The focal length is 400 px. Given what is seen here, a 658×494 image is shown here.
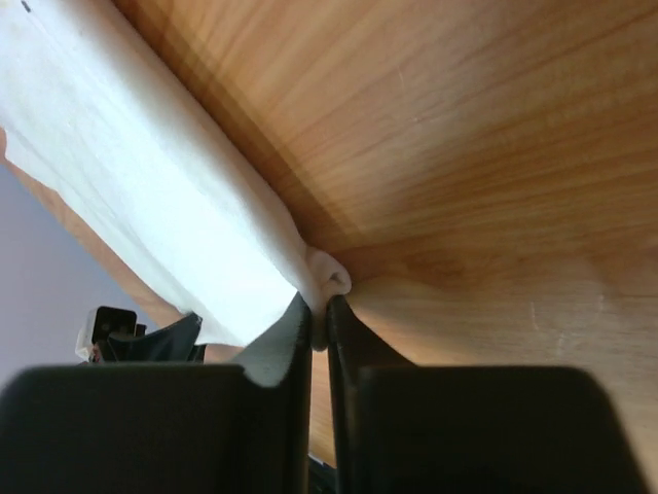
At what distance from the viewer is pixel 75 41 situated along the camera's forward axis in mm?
115

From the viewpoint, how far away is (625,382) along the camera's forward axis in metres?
0.086

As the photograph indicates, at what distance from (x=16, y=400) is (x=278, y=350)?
0.193 feet

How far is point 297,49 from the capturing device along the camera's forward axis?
86 millimetres

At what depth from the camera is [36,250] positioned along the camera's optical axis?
2.020 ft

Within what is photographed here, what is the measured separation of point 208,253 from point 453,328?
0.365 feet

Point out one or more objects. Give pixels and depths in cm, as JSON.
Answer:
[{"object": "cloth", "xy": [331, 274], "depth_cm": 12.8}]

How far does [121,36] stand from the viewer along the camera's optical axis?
0.372 ft

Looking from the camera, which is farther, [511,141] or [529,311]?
[529,311]

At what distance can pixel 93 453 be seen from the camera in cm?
3.0

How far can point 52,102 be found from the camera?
0.171 meters

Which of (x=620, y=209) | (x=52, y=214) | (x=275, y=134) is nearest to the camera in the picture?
(x=620, y=209)

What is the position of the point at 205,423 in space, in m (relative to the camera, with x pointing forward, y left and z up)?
(0.032, 0.010, -0.014)

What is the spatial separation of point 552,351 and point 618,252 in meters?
0.036

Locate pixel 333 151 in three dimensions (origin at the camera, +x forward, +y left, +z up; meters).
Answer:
(0.100, -0.002, 0.023)

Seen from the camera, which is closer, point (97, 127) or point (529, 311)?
point (529, 311)

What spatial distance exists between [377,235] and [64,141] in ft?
0.561

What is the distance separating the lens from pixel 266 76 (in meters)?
0.097
